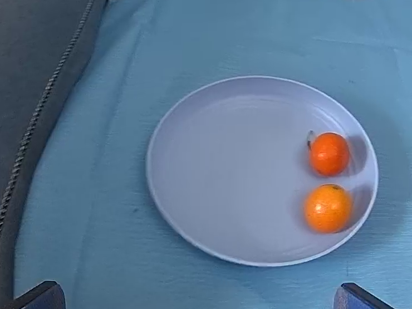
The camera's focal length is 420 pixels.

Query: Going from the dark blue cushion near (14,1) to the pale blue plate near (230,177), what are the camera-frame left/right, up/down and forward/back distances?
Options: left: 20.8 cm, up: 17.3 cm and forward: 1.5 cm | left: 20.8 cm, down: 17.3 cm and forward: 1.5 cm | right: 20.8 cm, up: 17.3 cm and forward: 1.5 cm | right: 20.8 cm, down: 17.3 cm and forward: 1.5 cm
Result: right: 20.8 cm, down: 17.3 cm and forward: 1.5 cm
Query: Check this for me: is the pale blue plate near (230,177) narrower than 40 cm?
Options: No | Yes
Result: Yes
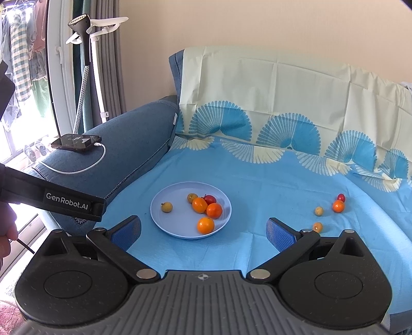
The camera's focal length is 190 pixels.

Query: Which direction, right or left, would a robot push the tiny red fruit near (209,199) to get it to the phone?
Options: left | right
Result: left
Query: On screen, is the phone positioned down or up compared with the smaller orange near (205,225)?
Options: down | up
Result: up
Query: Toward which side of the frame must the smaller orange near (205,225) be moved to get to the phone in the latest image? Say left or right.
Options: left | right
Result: left
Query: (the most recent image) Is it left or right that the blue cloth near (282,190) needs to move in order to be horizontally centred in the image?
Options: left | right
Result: left
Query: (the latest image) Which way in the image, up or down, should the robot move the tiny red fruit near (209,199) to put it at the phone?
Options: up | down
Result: up
